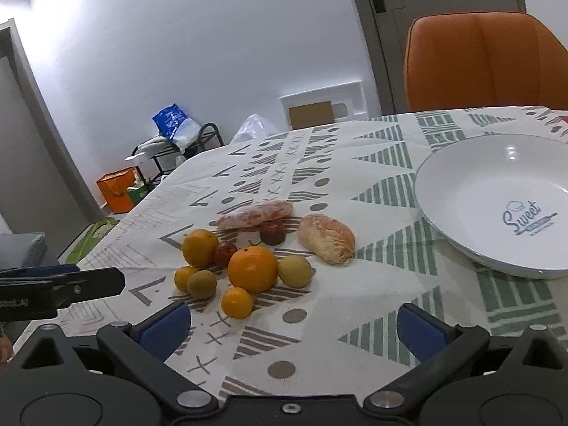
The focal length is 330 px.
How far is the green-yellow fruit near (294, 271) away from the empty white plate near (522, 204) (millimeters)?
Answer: 218 millimeters.
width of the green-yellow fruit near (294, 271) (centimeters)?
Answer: 2.9 centimeters.
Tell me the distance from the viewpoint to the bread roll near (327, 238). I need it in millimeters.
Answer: 285 millimeters.
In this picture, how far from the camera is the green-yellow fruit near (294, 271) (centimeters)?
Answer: 25.6 centimeters.
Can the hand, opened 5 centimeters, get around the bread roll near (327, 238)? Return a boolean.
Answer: True
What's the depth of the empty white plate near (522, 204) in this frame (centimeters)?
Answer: 24.8 centimeters.
